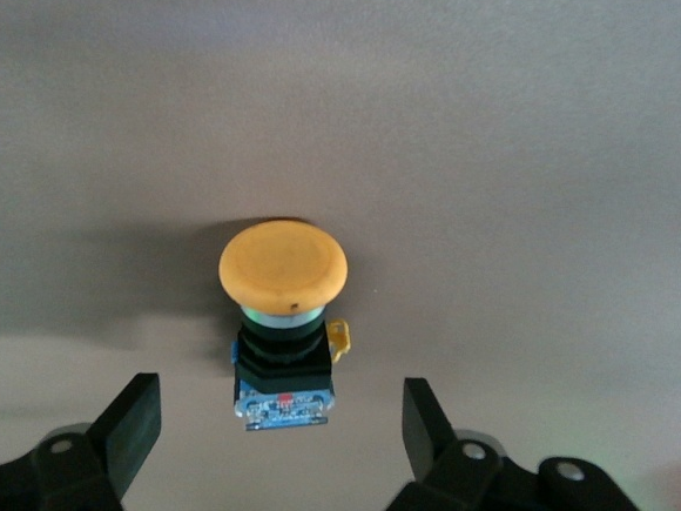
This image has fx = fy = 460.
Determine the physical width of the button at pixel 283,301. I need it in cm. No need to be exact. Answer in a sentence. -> Side to side, the width of the button at pixel 283,301 is about 4 centimetres.
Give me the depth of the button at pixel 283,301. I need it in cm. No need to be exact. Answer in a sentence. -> Along the camera's viewing axis, the button at pixel 283,301 is 13 centimetres out.
